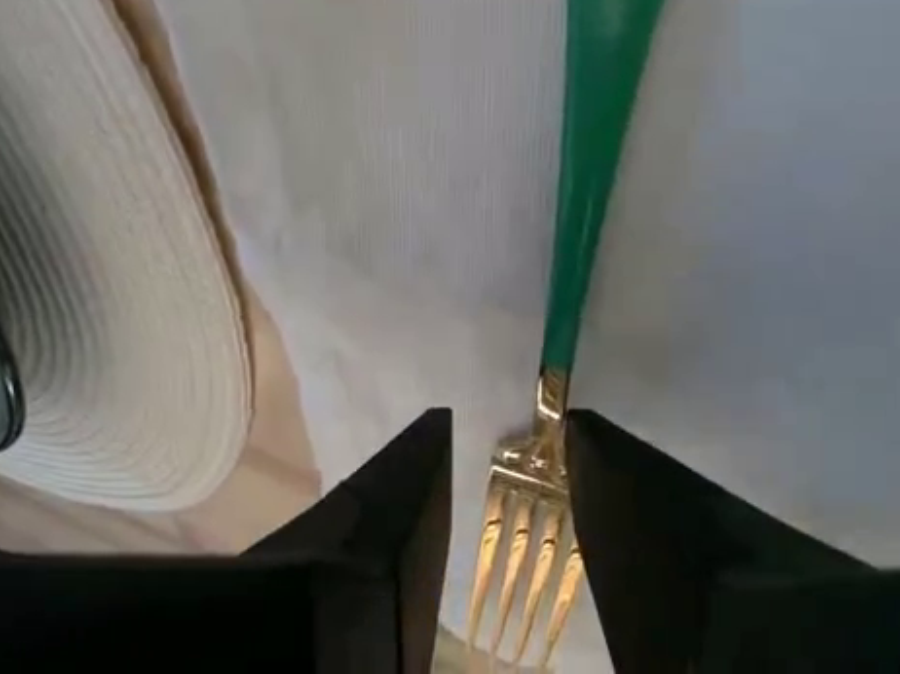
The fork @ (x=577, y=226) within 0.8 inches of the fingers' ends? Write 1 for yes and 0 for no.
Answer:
0
